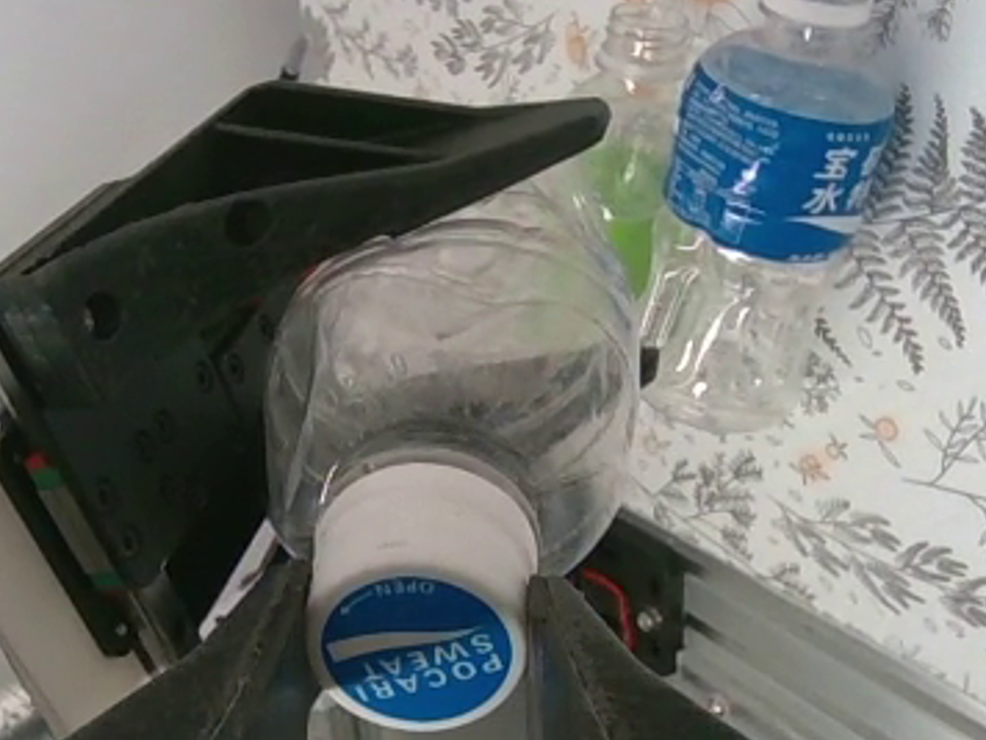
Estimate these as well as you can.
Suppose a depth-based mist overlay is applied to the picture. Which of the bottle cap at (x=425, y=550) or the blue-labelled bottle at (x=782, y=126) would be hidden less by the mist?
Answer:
The bottle cap
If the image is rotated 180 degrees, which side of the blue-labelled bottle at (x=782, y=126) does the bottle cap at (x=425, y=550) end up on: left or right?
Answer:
Right
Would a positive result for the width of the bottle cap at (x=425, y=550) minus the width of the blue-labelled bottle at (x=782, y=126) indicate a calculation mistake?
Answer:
Yes
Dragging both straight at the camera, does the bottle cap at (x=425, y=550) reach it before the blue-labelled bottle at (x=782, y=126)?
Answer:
Yes
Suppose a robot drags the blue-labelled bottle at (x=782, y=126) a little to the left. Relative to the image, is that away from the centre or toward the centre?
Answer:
Toward the centre
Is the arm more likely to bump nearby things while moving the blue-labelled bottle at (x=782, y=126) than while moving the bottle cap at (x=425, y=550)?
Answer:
Yes
